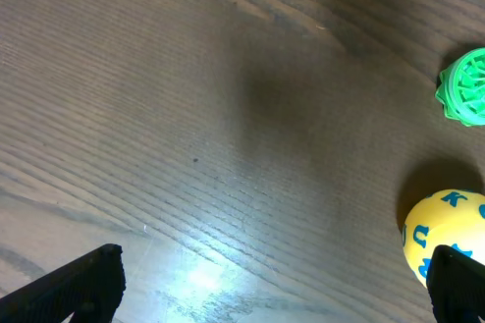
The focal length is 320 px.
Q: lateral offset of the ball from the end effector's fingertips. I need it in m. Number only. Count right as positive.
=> 0.105
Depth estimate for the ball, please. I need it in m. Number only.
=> 0.178
